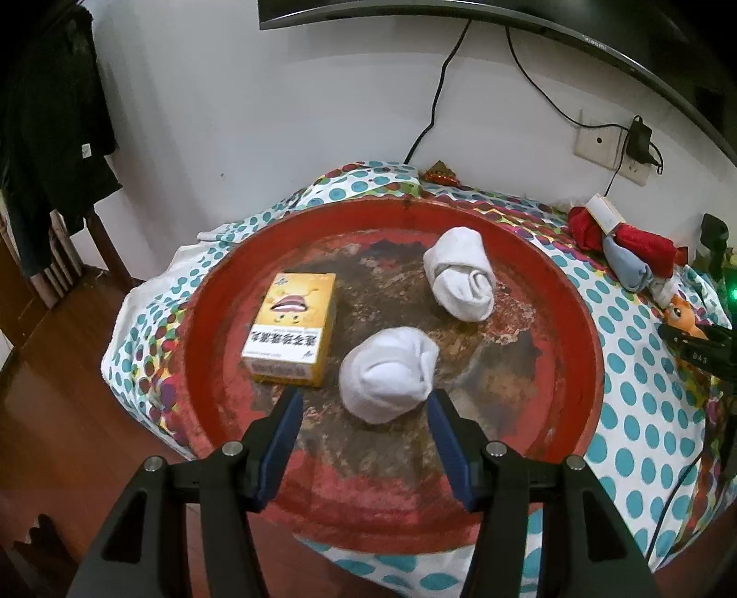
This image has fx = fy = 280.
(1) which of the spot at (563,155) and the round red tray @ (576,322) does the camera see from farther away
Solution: The spot at (563,155) is the farther one.
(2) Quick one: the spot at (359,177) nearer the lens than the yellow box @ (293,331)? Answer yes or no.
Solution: no
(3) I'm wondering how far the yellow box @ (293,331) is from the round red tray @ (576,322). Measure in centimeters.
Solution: I'd say 22.0cm.
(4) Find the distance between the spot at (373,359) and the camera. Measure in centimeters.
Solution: 14.3cm.
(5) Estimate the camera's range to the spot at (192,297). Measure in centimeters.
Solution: Maybe 19.9cm.
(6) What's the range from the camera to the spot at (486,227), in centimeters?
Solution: 27.1cm from the camera.
